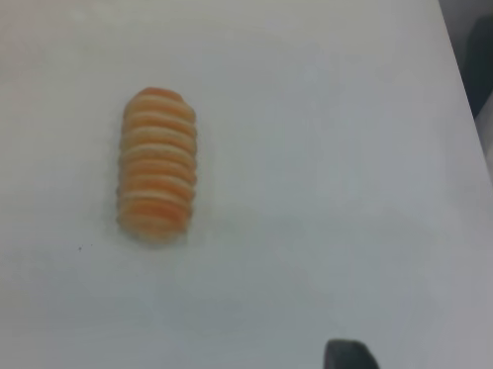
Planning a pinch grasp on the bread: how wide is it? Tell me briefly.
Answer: About 6.3 centimetres across.
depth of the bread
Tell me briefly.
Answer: Looks like 46.8 centimetres.
